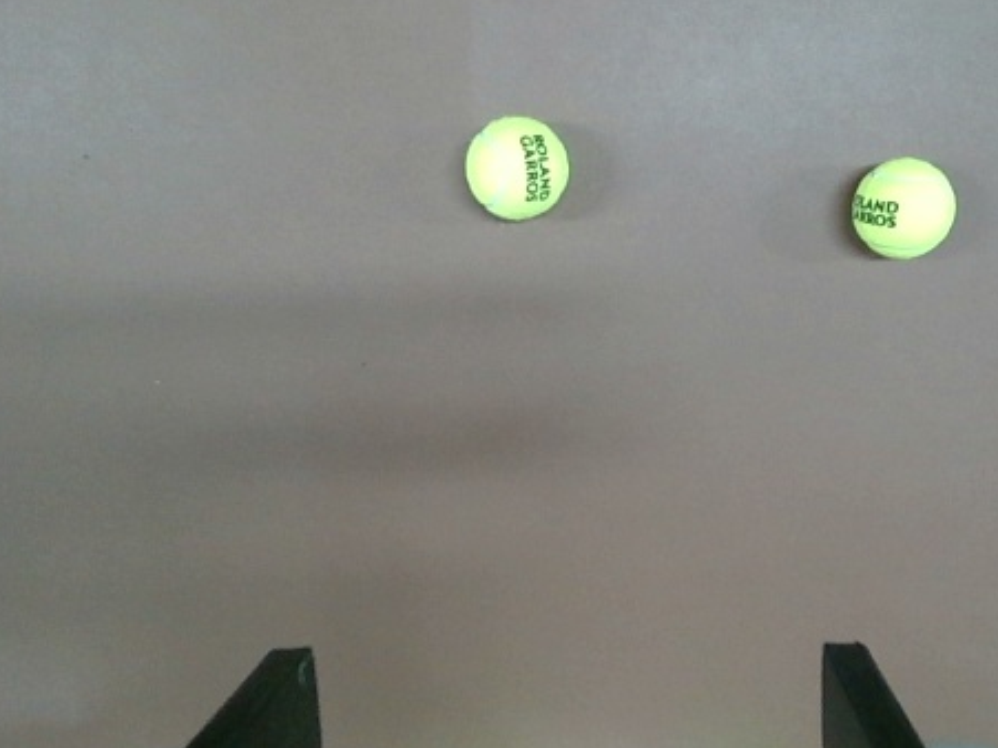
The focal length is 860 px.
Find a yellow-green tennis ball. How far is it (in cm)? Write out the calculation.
Pixel: (516, 162)
Edges: (517, 118), (517, 220)
Span in the image = 220 - 118 = 102 px
Actual span ≈ 6.7 cm
Distance = focal length * actual span / span in the image = 860 * 6.7 / 102 = 56.5 cm
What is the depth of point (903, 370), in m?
0.65
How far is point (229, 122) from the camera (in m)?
0.60
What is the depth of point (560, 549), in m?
0.68
